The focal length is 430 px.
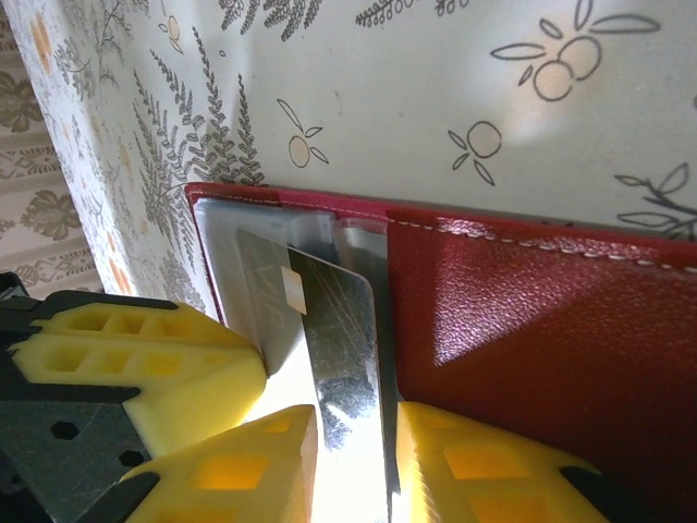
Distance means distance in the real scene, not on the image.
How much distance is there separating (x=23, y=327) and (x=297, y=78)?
0.340 ft

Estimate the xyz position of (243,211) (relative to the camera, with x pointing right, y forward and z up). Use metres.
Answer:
(-0.030, 0.117, 0.014)

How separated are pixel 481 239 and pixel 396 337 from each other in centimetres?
3.3

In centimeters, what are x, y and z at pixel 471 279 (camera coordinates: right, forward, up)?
(2.0, 7.2, -0.3)

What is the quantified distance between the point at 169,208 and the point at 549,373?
189mm

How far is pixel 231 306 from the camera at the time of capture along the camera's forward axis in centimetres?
14.2

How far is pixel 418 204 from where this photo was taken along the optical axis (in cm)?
8.0

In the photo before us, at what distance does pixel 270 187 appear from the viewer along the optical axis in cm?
12.1

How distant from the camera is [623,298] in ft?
0.180

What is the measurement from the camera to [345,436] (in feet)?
0.371

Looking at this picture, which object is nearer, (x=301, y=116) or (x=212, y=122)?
(x=301, y=116)

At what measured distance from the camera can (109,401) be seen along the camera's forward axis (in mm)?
101

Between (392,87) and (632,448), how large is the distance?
68 millimetres

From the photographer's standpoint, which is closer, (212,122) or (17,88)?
(212,122)

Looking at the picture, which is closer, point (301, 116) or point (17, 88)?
point (301, 116)

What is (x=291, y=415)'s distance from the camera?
8.3cm

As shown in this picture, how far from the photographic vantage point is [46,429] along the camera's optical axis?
101 mm
